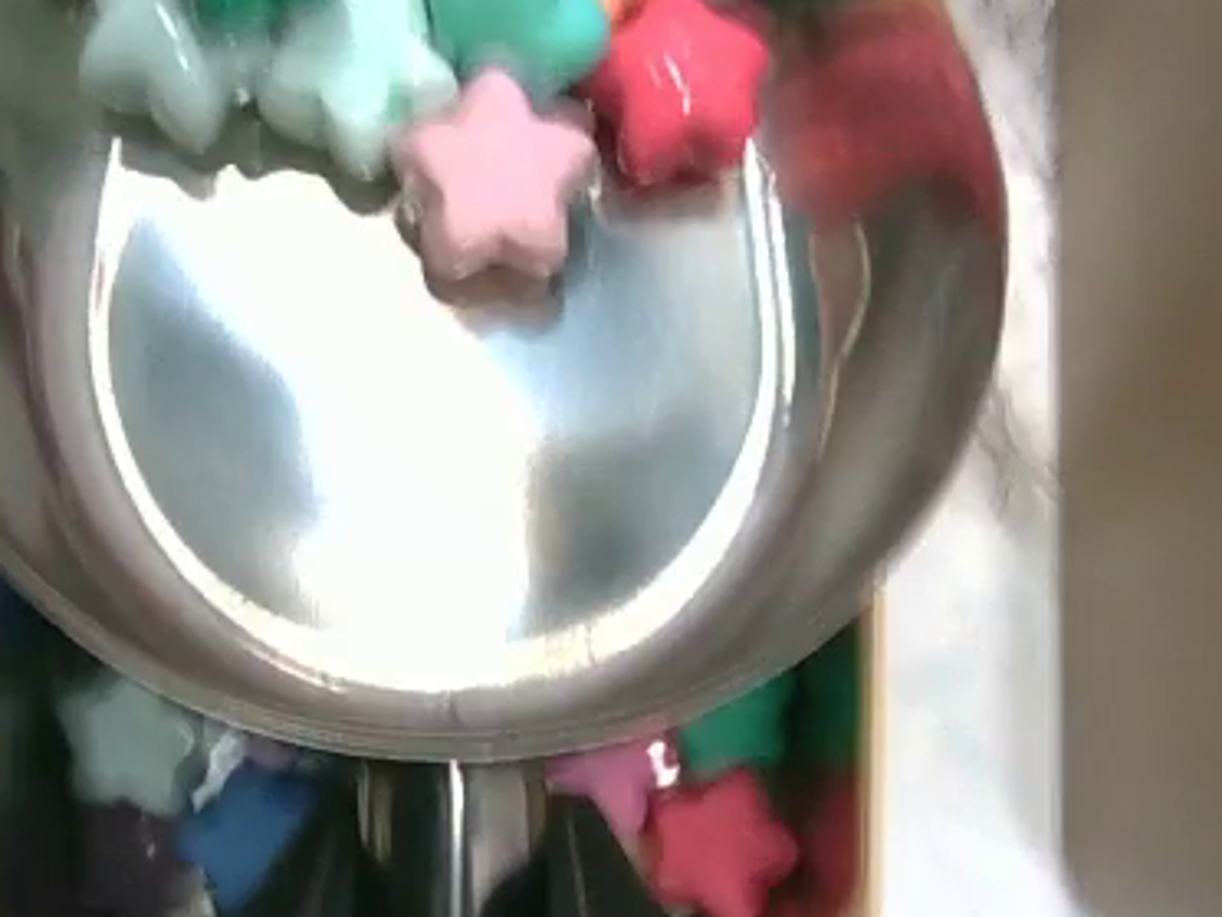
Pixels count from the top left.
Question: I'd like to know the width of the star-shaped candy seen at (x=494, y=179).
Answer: 2.3 cm

